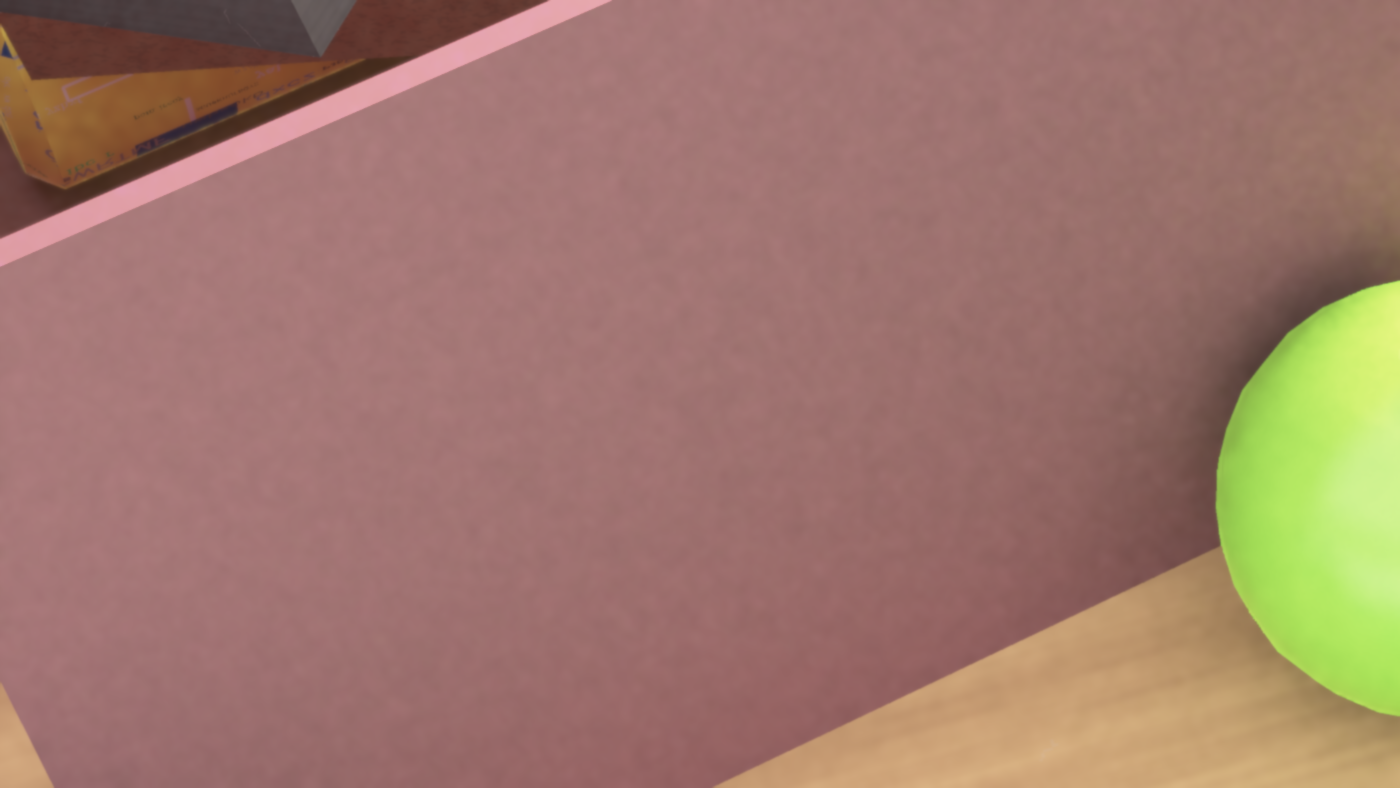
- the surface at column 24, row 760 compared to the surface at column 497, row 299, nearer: the surface at column 497, row 299
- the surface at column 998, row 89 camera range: 57 centimetres
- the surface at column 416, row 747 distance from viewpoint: 61 centimetres
